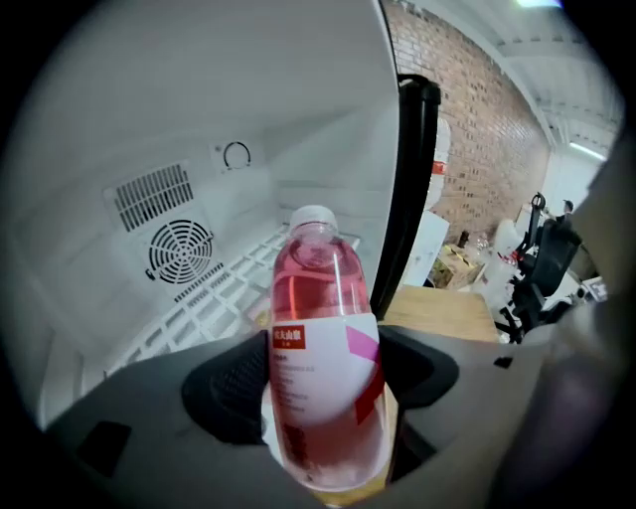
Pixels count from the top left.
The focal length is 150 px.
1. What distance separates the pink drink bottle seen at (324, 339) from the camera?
About 7.4 cm.
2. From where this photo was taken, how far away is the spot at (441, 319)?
Approximately 35.2 cm.
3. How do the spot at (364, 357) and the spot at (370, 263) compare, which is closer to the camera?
Looks like the spot at (364, 357).
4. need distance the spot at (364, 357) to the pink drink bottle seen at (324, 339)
Roughly 2.6 cm in a straight line.
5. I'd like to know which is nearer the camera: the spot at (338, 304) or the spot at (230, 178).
the spot at (338, 304)
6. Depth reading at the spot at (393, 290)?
I'd estimate 28.8 cm.
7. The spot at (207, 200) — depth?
It's roughly 16.6 cm from the lens.
